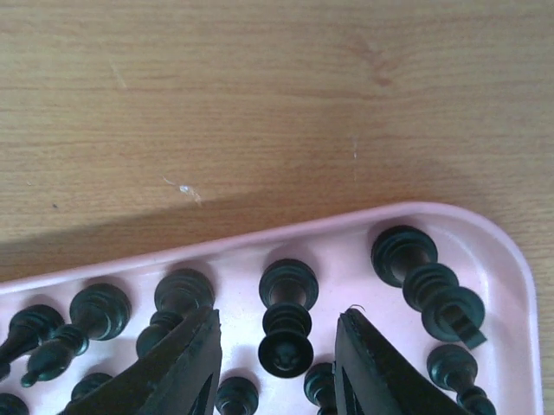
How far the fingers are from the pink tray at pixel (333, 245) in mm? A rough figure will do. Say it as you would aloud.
thirty millimetres

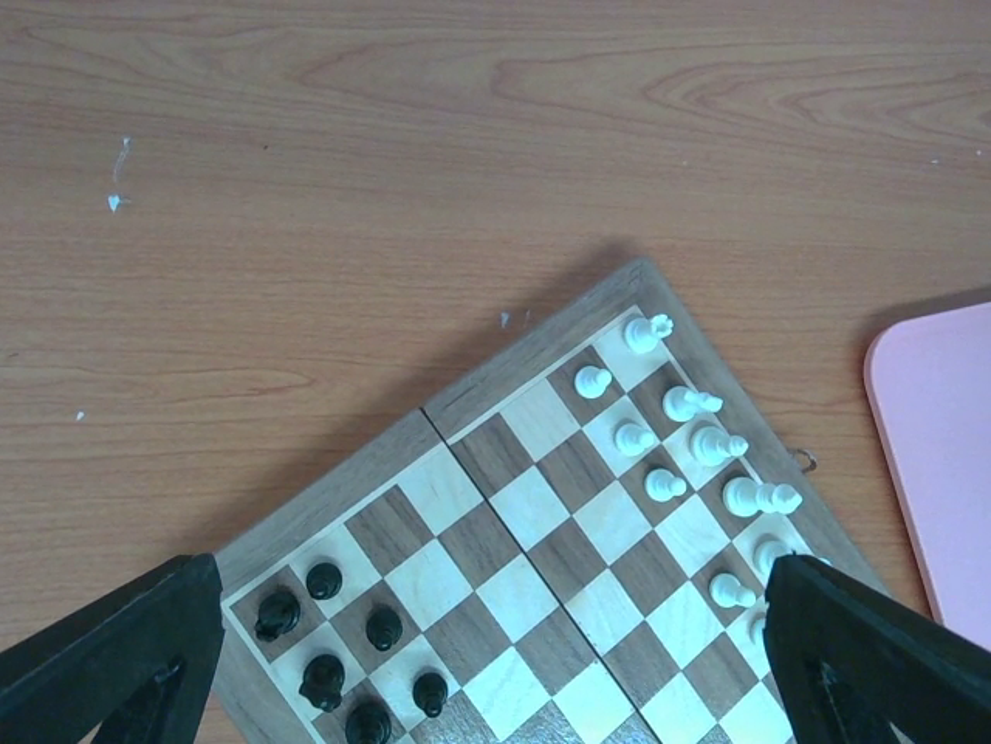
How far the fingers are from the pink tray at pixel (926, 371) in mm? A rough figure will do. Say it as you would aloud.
three hundred seventy-six millimetres

